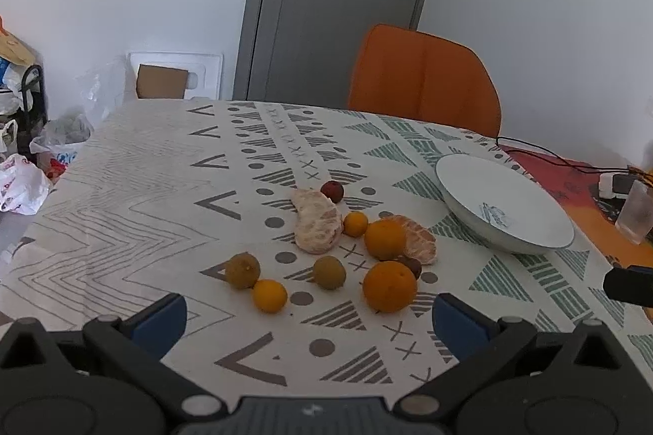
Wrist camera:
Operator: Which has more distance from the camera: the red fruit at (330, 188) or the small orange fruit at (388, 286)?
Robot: The red fruit.
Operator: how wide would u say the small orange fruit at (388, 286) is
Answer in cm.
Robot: ~3.9 cm.
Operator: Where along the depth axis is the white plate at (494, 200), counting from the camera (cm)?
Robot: ~45.3 cm.
